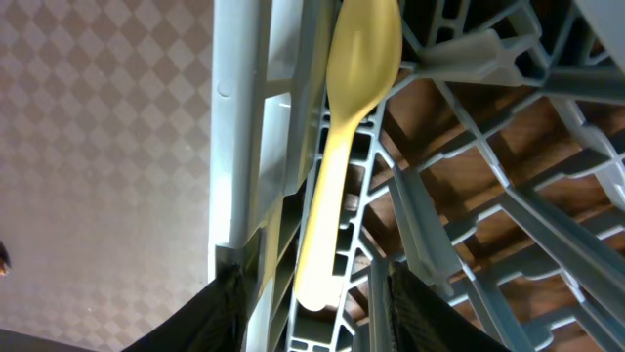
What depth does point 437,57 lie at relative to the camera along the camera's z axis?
127mm

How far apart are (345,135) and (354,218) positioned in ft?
0.162

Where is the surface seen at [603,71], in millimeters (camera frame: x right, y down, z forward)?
(99, -35, 106)

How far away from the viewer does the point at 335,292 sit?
19.0 cm

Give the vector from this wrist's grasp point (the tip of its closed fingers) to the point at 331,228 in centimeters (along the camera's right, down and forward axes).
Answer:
(1.1, -0.9, 6.0)

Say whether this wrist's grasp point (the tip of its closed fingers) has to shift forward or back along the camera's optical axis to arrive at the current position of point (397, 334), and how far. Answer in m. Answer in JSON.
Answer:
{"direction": "back", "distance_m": 0.024}

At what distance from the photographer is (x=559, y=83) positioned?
124mm

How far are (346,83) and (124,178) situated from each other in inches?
5.94

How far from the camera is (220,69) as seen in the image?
0.219 feet

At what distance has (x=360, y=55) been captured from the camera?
0.126m

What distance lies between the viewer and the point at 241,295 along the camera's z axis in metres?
0.090

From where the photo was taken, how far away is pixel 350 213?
169mm

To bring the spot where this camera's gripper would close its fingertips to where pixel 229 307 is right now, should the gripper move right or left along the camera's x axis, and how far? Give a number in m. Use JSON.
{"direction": "left", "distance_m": 0.021}

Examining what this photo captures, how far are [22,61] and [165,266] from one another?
14.8cm

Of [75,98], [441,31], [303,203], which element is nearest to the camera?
[441,31]

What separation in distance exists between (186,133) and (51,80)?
0.281ft

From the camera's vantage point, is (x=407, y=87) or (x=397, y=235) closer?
(x=407, y=87)

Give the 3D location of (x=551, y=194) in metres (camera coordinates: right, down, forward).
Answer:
(0.124, 0.010, 0.160)

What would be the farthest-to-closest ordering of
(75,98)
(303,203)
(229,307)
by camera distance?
1. (75,98)
2. (303,203)
3. (229,307)

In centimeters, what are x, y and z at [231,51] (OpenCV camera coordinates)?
(-1.6, -2.5, 6.5)

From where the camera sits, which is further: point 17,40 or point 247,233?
point 17,40

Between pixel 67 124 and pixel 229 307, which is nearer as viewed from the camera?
pixel 229 307

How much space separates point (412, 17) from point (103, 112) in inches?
6.90

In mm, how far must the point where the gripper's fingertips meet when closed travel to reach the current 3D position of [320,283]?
75

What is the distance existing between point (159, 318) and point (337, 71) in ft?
0.706

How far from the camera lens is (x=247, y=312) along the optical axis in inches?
3.80

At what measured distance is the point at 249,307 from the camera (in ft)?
0.324
